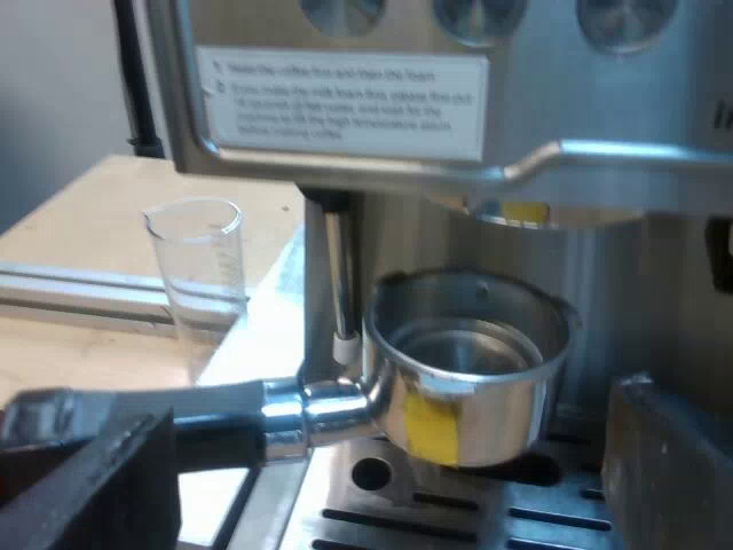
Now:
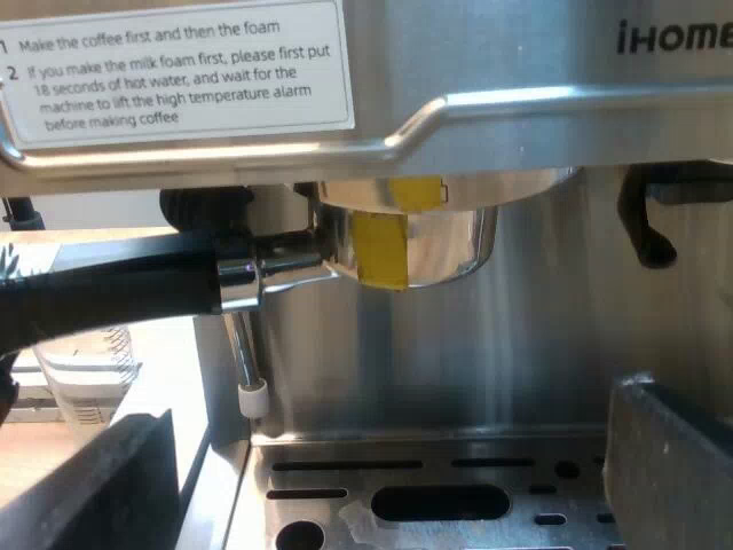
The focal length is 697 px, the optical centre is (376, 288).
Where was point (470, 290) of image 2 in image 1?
[554, 281]
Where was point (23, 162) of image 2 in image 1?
[219, 155]
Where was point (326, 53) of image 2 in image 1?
[468, 101]
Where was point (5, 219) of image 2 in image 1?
[129, 141]
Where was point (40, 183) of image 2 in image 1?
[228, 170]
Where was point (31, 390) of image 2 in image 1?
[151, 307]
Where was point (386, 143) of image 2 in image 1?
[504, 172]
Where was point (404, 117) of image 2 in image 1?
[523, 155]
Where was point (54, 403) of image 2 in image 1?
[171, 322]
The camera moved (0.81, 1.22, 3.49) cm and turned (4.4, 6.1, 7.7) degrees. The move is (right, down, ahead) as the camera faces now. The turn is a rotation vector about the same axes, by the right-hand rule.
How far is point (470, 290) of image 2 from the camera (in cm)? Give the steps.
Same point in image 1: (554, 281)
Lens distortion: small
Corrected for the turn = (554, 281) rotated by (-4.4, -6.1, -7.7) degrees = (478, 316)
Disparity in y = 316 - 290 = 26 px
Pixels from centre = 316 - 288 = 28 px
Depth = (focal length * move down - pixels from centre * move ahead) / disparity = (697 * 1.22 - 28 * 3.49) / 26 = (850.34 - 97.72) / 26 = 752.62 / 26 = 28.9 cm
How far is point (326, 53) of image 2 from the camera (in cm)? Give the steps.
Same point in image 1: (468, 101)
Lens distortion: small
Corrected for the turn = (468, 101) rotated by (-4.4, -6.1, -7.7) degrees = (371, 153)
Disparity in y = 153 - 53 = 100 px
Pixels from centre = 153 - 288 = -135 px
Depth = (focal length * move down - pixels from centre * move ahead) / disparity = (697 * 1.22 - (-135) * 3.49) / 100 = (850.34 - (-471.15)) / 100 = 1321.49 / 100 = 13.2 cm
